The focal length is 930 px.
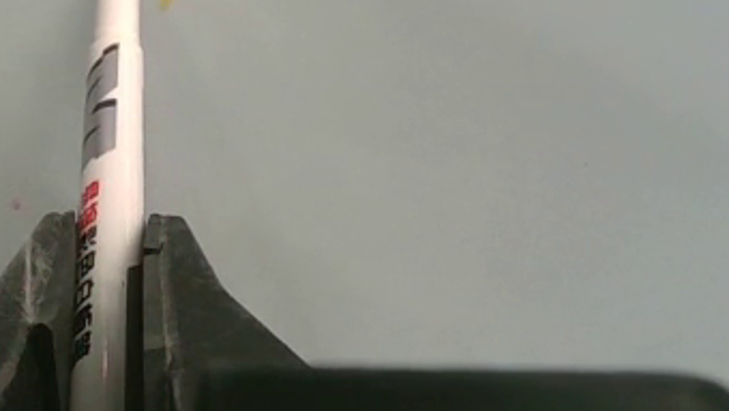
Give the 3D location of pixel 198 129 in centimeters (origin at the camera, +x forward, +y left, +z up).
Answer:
(19.0, 3.5, 1.6)

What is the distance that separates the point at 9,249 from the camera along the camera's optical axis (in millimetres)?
211

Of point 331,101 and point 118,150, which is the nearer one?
point 118,150

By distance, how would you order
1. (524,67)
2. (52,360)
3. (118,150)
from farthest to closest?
(524,67)
(118,150)
(52,360)

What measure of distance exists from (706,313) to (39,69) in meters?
0.141

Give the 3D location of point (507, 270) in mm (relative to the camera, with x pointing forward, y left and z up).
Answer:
(194, -27, -12)

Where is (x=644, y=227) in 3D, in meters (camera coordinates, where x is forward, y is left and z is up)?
(0.188, -0.050, -0.004)

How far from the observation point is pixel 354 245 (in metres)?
0.196

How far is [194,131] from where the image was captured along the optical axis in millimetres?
190

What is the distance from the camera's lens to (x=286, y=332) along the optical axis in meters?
0.208

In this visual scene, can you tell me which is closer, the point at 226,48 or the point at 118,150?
the point at 118,150

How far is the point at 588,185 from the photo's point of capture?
0.185 m

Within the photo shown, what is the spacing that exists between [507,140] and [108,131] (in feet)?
0.251

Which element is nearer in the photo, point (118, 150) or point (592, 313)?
point (118, 150)

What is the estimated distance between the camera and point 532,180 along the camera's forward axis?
0.186 meters

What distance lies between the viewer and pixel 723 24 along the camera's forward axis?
171mm

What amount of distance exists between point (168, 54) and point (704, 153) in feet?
0.330

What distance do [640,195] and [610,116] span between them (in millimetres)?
16

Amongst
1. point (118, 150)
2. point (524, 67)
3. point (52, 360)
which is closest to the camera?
point (52, 360)

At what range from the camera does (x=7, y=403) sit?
0.234 ft

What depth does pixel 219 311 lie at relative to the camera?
0.099 m

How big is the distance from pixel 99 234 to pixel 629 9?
100 millimetres

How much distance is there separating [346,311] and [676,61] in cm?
8.0
